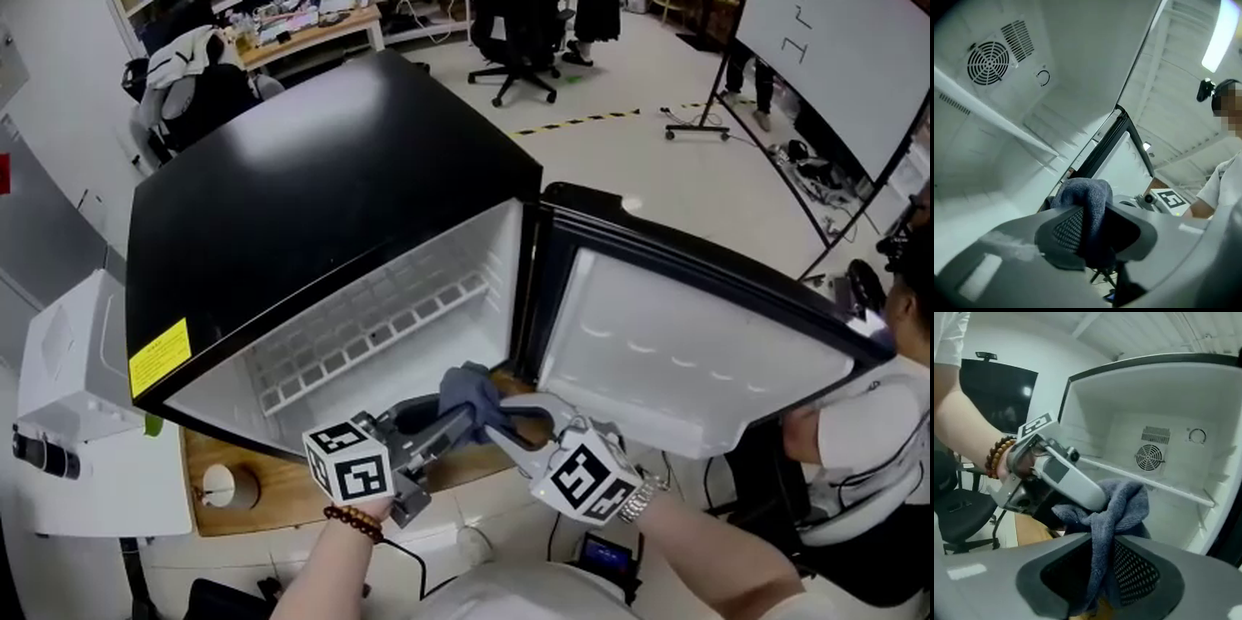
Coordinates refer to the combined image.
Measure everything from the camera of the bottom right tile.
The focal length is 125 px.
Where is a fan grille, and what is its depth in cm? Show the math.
Location: (1149, 457)
Edge pixels: (1139, 466), (1158, 448)
Apparent size = √((1158 - 1139)² + (466 - 448)²) = 26 px
True size ≈ 8.2 cm
Depth = focal length · true size / apparent size = 125 · 8.2 / 26 = 39.4 cm
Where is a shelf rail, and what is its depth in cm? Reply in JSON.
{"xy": [1156, 483], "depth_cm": 20.8}
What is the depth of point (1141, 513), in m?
0.110
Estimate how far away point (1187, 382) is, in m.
0.168
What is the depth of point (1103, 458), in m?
0.480
